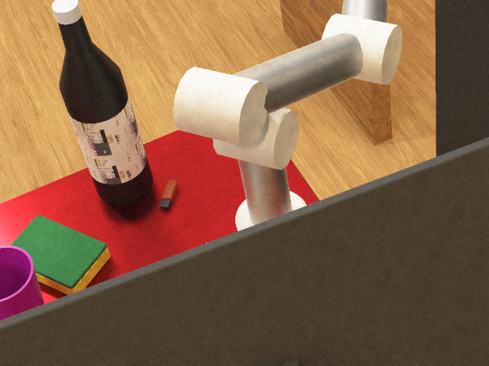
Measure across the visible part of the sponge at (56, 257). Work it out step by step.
Physical size ≈ 7.7 cm
Edge pixels: (44, 284), (70, 228)
Apparent size = sqrt((70 - 44)^2 + (284 - 228)^2) = 62 px
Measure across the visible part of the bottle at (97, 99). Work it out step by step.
Physical size ≈ 7.4 cm
Edge pixels: (67, 110), (126, 90)
Apparent size = sqrt((126 - 67)^2 + (110 - 90)^2) = 62 px
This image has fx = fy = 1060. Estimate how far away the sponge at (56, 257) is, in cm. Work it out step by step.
Distance from the camera = focal length * physical size / apparent size = 1060 * 7.7 / 62 = 131.6 cm
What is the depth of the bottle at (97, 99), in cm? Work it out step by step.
Distance from the camera = focal length * physical size / apparent size = 1060 * 7.4 / 62 = 126.5 cm
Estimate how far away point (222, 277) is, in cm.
75.5
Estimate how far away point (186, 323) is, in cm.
77.7
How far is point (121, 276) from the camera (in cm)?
72.5
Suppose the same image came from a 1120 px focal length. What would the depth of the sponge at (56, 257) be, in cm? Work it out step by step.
Distance from the camera = focal length * physical size / apparent size = 1120 * 7.7 / 62 = 139.1 cm
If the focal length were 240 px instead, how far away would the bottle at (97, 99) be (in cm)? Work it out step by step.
Distance from the camera = focal length * physical size / apparent size = 240 * 7.4 / 62 = 28.6 cm
